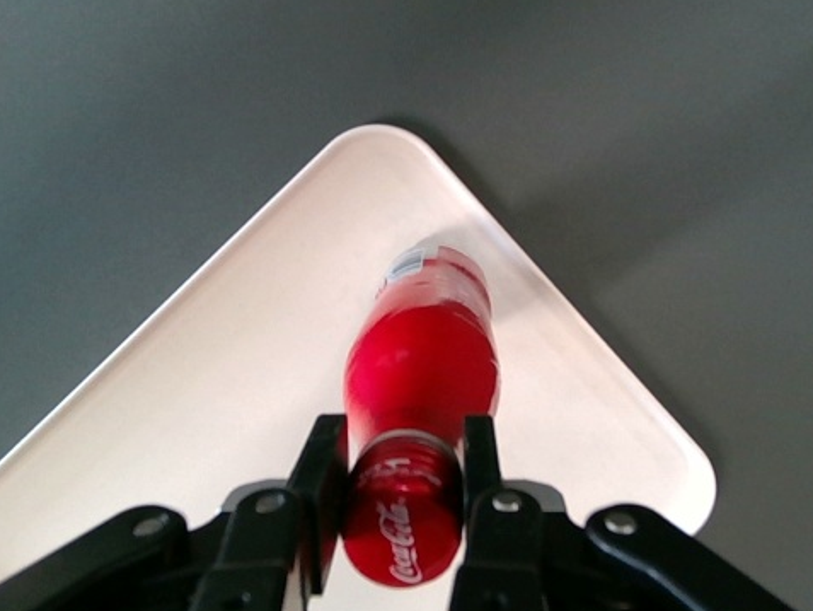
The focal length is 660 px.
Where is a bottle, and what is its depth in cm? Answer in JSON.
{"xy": [423, 360], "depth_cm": 18.0}
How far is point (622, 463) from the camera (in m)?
0.329
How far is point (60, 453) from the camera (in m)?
0.351
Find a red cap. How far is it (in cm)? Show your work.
Position in the image: (404, 502)
Endpoints: (402, 430), (402, 586)
Apparent size = 586 - 430 = 156 px
Real size ≈ 3.0 cm
Distance from the camera = focal length * real size / apparent size = 660 * 3.0 / 156 = 12.7 cm
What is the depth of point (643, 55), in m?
0.302
